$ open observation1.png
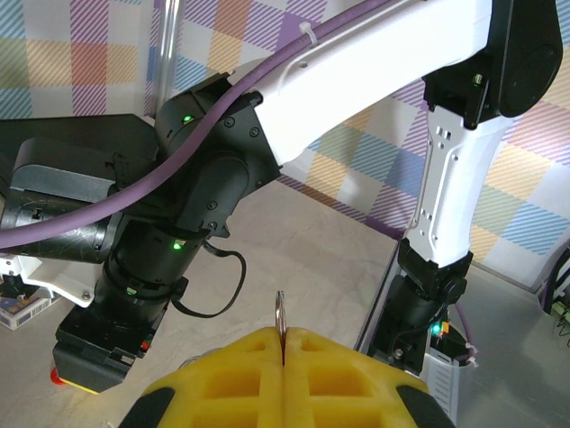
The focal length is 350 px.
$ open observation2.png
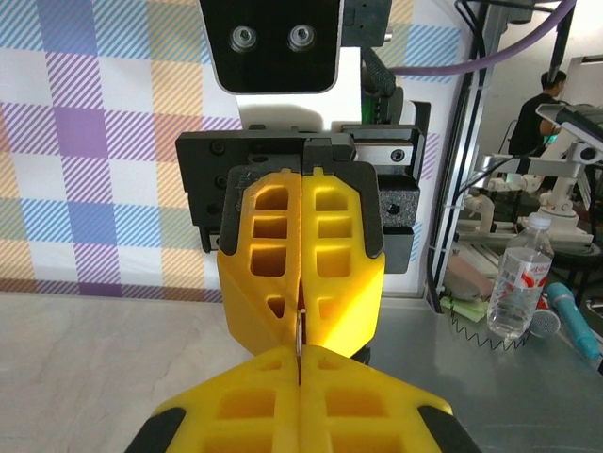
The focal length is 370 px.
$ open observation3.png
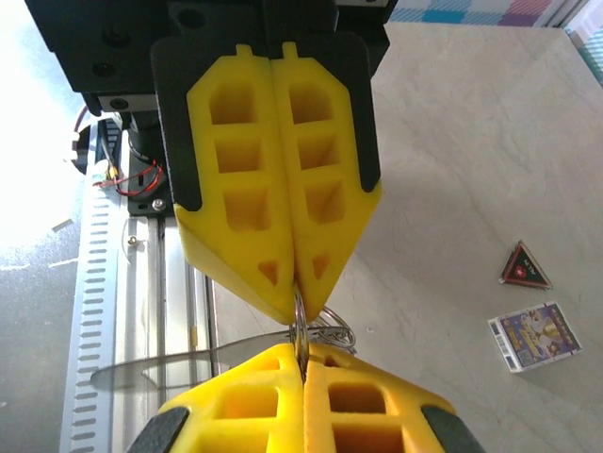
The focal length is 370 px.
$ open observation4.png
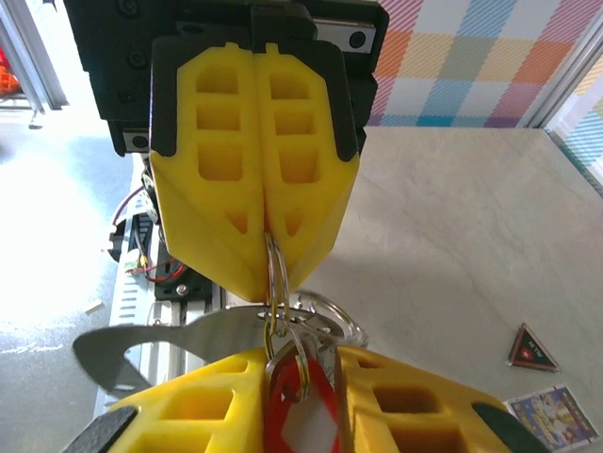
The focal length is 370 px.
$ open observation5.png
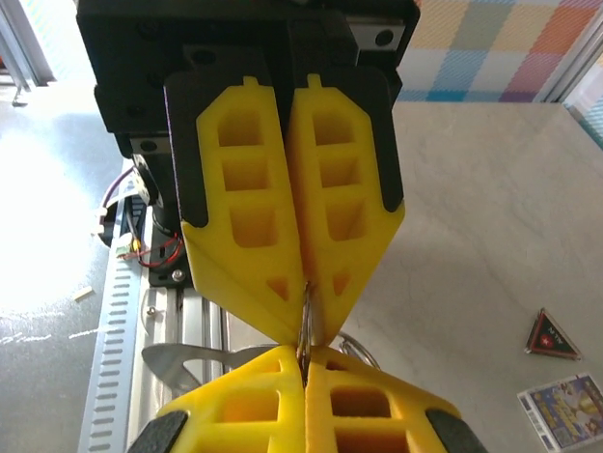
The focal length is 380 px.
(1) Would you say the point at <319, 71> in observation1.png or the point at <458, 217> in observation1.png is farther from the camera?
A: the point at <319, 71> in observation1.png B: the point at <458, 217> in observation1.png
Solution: B
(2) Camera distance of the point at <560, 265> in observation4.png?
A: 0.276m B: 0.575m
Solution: B
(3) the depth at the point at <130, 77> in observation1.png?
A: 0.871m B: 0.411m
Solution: A
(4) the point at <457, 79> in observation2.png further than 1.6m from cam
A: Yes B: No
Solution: B
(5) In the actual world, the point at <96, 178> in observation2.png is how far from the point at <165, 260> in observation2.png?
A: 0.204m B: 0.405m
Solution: A
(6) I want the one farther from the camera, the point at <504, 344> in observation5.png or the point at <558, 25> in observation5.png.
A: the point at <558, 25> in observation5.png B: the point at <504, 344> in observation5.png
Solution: A
